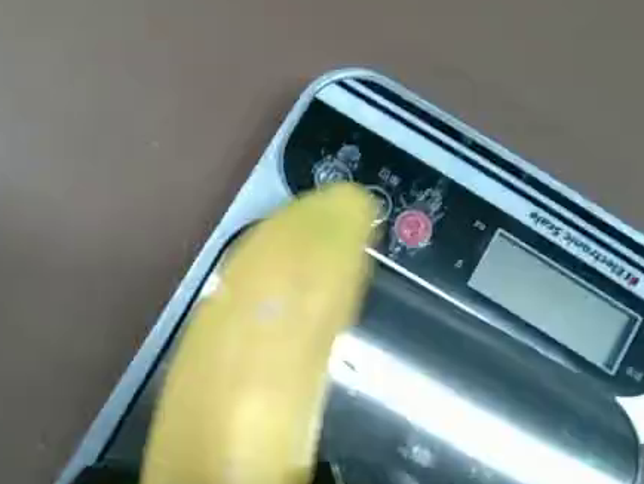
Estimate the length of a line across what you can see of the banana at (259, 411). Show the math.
Actual size ≈ 3.9 cm
Edges: (164, 391), (319, 424)
Apparent size = √((319 - 164)² + (424 - 391)²) = 158 px
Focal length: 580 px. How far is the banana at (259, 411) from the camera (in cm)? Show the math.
Depth = focal length × actual size / apparent size = 580 × 3.9 / 158 = 14.3 cm
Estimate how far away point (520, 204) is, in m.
0.178
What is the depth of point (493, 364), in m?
0.167
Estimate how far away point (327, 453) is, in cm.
15.8
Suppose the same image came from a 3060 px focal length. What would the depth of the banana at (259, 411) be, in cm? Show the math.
Depth = focal length × actual size / apparent size = 3060 × 3.9 / 158 = 75.5 cm
